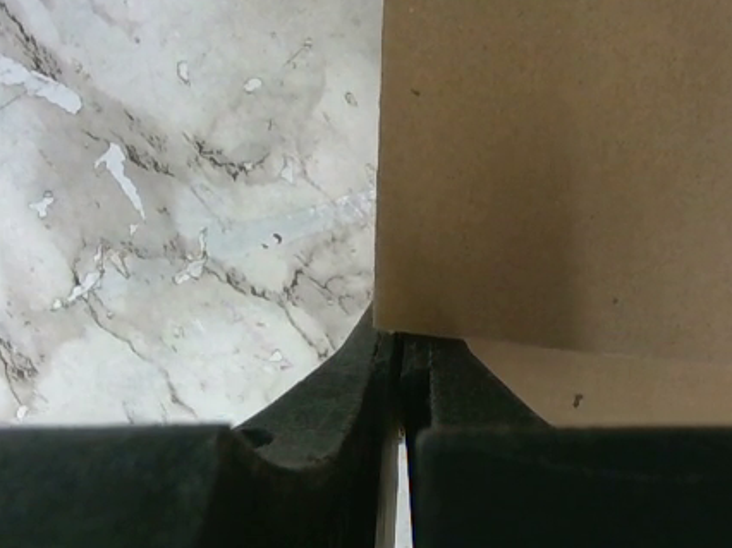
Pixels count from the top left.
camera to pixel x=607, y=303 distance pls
about 9.9 centimetres
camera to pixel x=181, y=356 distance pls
about 20.2 centimetres
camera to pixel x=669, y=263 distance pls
about 9.3 centimetres
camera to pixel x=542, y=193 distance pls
about 9.4 centimetres
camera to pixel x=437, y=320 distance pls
about 10.7 centimetres
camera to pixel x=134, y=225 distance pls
about 18.6 centimetres
